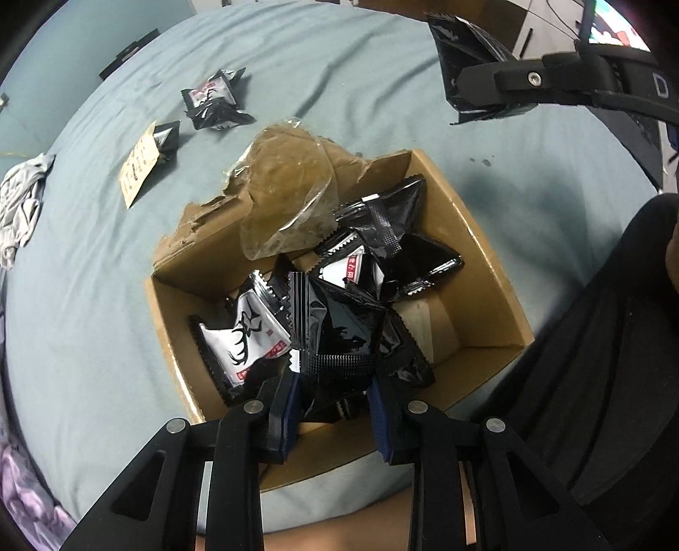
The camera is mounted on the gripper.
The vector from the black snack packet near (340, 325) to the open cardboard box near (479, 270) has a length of 3.4 in.
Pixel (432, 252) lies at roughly 5.6 in from the camera.
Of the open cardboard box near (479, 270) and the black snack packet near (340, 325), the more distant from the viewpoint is the open cardboard box.
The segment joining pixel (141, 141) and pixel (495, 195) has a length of 15.4 in.
